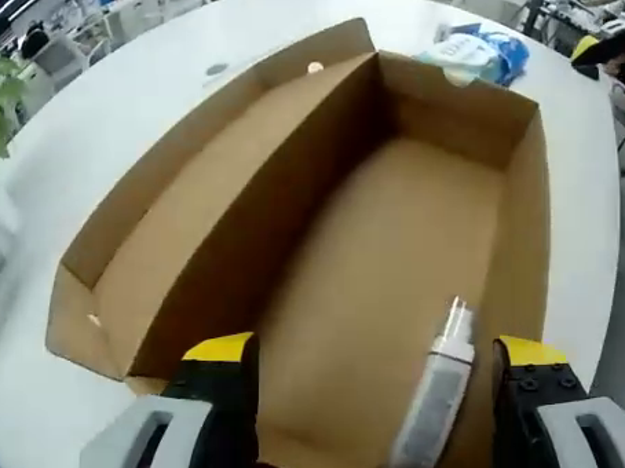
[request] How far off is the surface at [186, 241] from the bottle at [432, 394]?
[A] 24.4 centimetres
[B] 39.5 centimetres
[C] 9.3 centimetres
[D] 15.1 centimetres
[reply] D
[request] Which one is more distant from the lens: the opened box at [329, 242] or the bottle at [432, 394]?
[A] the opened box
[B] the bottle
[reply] A
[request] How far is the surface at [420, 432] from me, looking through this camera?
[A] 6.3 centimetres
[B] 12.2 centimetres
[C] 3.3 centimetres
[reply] B
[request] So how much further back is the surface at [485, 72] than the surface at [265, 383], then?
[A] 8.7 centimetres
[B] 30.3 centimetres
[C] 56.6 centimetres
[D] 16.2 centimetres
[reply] A
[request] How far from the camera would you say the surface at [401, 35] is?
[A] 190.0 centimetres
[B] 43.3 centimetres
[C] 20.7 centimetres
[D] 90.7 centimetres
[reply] B
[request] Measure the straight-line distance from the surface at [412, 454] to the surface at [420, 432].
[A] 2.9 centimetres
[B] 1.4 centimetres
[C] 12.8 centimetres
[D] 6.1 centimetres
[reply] B
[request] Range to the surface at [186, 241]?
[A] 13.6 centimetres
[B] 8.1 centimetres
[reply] A
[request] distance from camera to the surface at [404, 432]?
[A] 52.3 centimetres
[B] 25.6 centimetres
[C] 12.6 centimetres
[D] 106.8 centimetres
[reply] C
